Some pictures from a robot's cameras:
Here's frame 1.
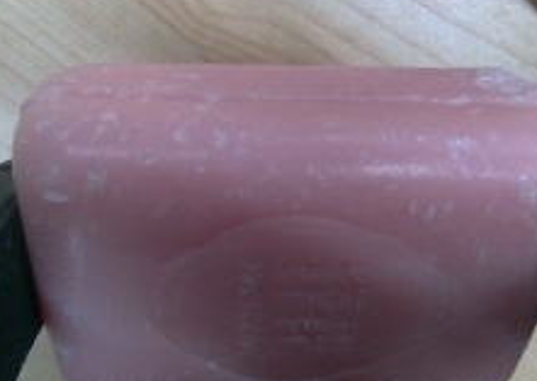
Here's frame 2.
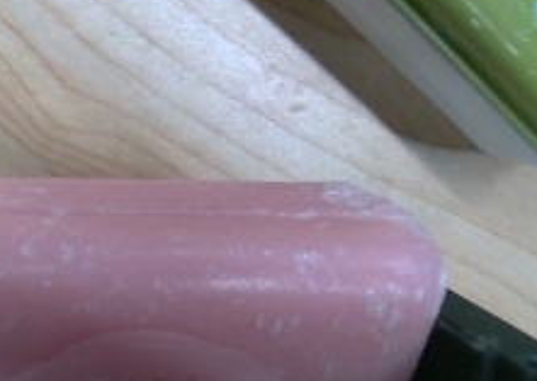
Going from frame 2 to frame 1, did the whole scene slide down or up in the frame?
Up
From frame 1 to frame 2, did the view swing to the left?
No
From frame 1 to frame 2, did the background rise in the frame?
No
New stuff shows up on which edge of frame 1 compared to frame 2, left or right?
Left
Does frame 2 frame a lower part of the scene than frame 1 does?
No
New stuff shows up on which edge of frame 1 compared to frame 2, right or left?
Left
